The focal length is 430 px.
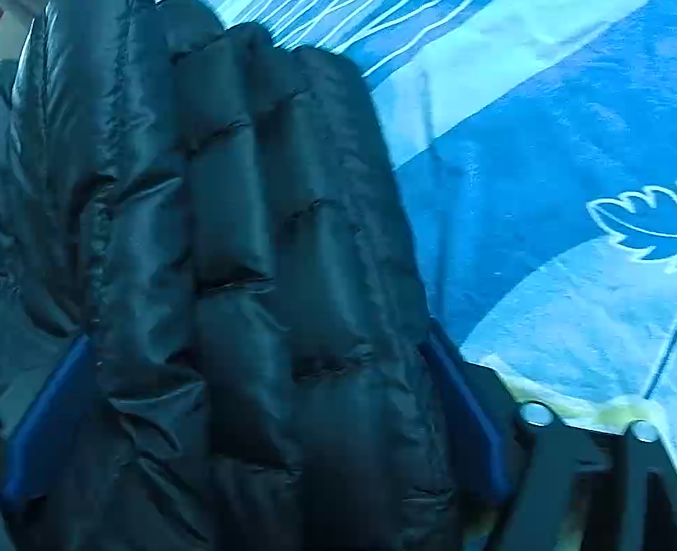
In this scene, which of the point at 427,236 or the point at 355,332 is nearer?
the point at 355,332

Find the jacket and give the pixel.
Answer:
[189, 218]

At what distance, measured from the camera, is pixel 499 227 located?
107mm

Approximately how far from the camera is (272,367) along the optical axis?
9.4 centimetres

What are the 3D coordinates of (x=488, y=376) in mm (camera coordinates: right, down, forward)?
(34, 23, 90)

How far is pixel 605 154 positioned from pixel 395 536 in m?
0.10

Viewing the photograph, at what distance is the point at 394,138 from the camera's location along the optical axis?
0.443 feet

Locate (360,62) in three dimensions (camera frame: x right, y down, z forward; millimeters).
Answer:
(11, -83, 154)

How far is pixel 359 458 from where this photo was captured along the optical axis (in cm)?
8.7

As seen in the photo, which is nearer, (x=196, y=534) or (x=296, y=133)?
(x=196, y=534)

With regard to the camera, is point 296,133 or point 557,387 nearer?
point 557,387

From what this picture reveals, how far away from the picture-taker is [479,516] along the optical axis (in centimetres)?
8.3

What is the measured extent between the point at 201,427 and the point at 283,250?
0.155 feet

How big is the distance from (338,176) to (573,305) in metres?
0.07

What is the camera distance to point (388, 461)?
87 millimetres

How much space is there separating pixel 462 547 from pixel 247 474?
0.05m

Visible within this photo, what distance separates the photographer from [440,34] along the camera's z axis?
0.443 feet

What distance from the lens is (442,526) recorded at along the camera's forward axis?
8.5cm
